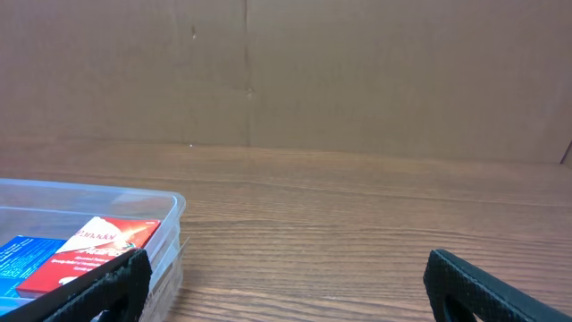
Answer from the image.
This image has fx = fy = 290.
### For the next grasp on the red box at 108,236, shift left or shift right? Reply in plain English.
To reach the red box at 108,236, the hand has to go left.

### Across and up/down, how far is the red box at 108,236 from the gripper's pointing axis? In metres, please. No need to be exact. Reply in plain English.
In the gripper's frame, pointing the fingers straight at the red box at 108,236 calls for a shift of 0.16 metres to the left and 0.10 metres down.

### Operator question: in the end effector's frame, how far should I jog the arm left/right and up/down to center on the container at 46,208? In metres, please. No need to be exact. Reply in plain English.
The in-plane displacement from the gripper axis to the container at 46,208 amounts to 0.25 metres to the left and 0.10 metres down.

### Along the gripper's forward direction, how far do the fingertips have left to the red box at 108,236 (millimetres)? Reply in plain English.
The gripper's remaining advance to be level with the red box at 108,236 is 135 millimetres.

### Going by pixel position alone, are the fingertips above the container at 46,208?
No.

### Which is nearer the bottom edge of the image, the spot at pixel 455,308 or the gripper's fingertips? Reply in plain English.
The spot at pixel 455,308 is closer to the bottom edge than the gripper's fingertips.

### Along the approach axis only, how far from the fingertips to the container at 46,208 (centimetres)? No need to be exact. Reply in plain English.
Along the gripper's pointing direction, the container at 46,208 lies ahead of the fingertips by 18 centimetres.

